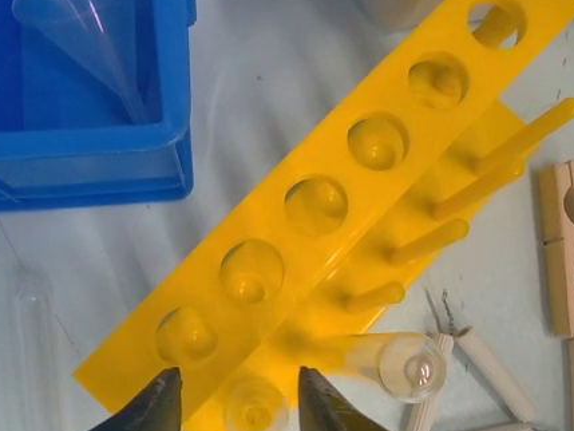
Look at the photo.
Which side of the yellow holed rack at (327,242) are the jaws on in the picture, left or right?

Left

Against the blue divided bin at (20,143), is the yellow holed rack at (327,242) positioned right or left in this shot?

Right

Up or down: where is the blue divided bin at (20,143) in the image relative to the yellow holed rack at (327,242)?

Up

